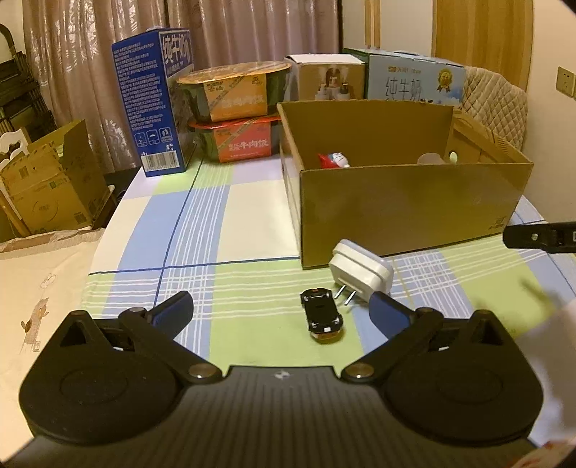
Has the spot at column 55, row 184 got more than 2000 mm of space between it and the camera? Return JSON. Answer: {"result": false}
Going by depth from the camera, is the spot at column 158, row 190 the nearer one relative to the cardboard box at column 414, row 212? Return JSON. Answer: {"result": false}
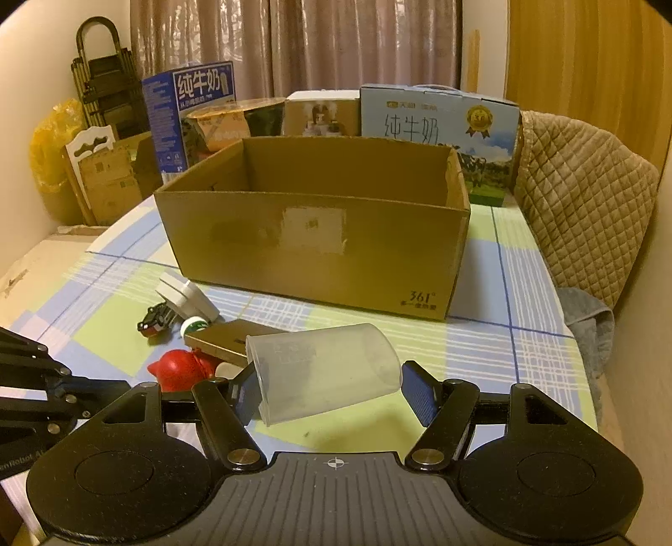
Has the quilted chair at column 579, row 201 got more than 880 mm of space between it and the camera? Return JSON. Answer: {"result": false}
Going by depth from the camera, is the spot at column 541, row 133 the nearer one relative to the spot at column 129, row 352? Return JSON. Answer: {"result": false}
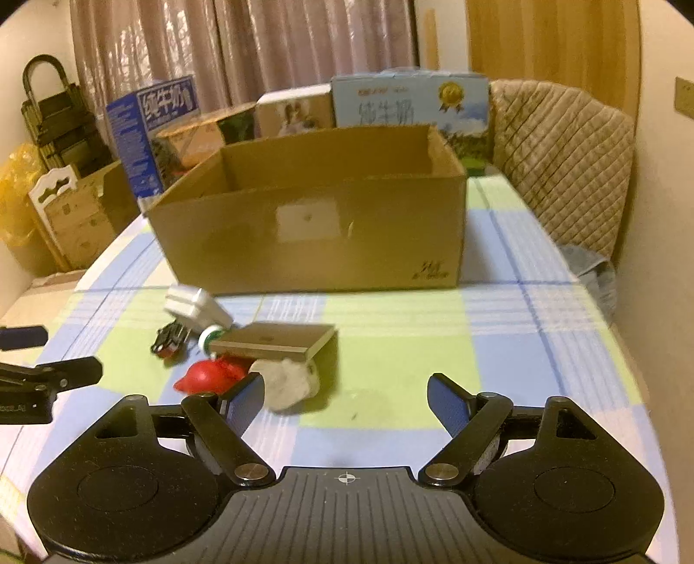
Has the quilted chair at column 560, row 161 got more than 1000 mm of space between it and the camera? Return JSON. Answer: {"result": false}
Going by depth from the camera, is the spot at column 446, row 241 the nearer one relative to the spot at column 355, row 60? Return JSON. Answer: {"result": true}
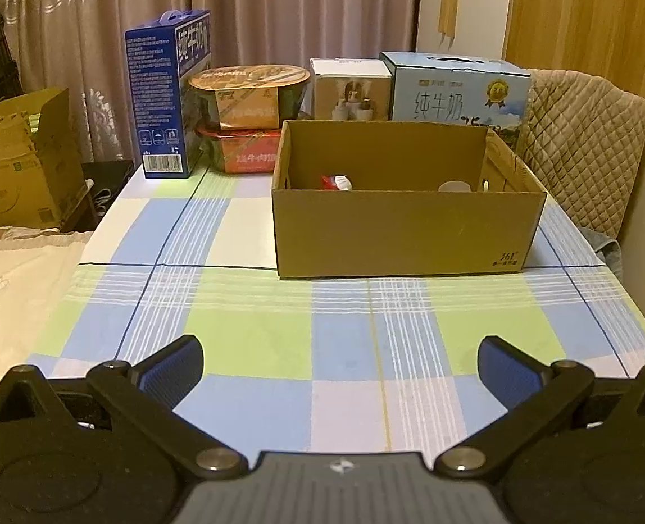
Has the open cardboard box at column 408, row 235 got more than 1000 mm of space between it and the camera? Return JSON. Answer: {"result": false}
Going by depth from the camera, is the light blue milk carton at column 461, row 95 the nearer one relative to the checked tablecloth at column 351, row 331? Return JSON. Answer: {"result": false}
